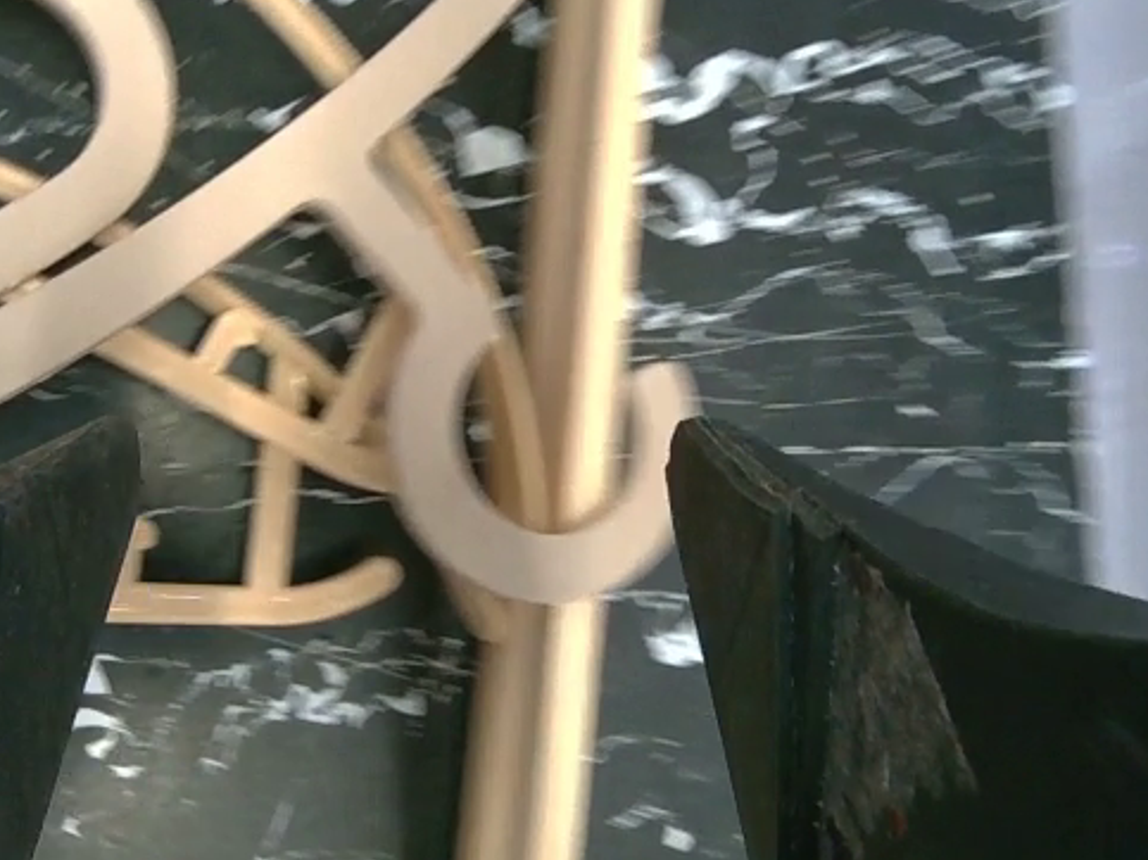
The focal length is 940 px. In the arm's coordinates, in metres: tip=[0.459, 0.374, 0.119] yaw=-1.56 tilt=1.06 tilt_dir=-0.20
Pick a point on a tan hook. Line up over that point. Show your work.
Tan hook: pixel (512, 542)
Spot straight below the gripper: (293, 437)
Offset right in the image: about 0.045 m
Offset up in the image: about -0.023 m
Image right, in the arm's axes = (cos(yaw), sin(yaw)) = (cos(-1.56), sin(-1.56)) = (0.011, -1.000)
Image up, in the arm's axes = (-sin(yaw), cos(yaw)) = (1.000, 0.011)
Move = offset right * image right + offset up * image up = 0.045 * (0.011, -1.000) + (-0.023) * (1.000, 0.011) = (-0.023, -0.045) m
Goal = tip + move = (0.459, 0.374) + (-0.023, -0.045) = (0.436, 0.329) m
Length of the move = sqrt((-0.023)^2 + (-0.045)^2) = 0.051 m
Lined up before moving (within 0.02 m)? 0.051 >= 0.02, so no
